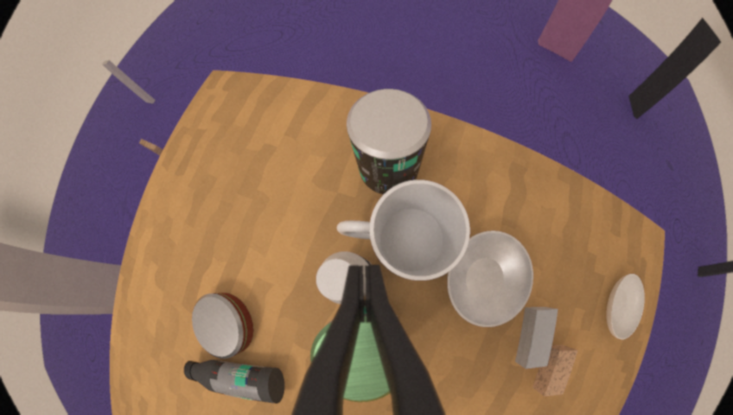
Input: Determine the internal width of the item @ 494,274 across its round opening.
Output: approximately 0.102 m
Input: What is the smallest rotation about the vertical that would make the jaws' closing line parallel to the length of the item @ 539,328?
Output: approximately 81°
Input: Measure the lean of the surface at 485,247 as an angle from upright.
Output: approximately 51°
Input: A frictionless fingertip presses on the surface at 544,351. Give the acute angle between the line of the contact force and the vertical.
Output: approximately 0°
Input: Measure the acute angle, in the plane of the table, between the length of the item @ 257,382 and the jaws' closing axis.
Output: approximately 5°
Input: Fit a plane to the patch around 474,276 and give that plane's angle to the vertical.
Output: approximately 90°
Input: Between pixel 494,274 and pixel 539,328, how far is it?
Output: approximately 0.090 m
